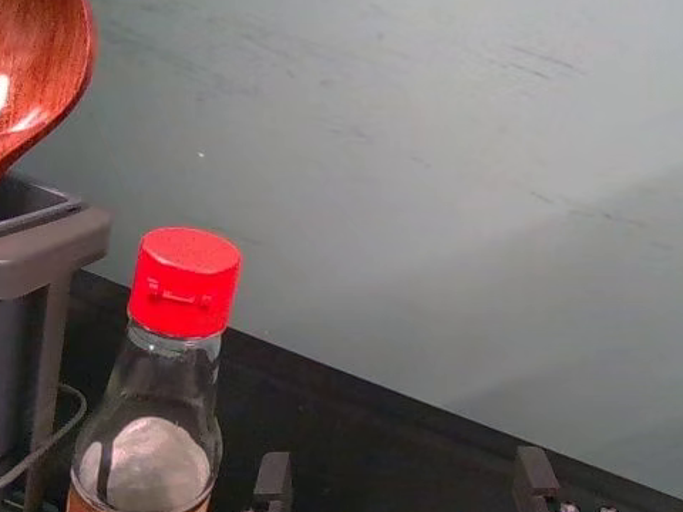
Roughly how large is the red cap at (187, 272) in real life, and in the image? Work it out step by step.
Real size ≈ 3.4 cm
Edge pixels: (174, 336), (196, 229)
Size in the image = sqrt((196 - 174)^2 + (336 - 229)^2) = 109 px
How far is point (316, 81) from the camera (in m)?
0.666
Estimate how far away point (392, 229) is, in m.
0.708
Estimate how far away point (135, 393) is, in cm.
17.5
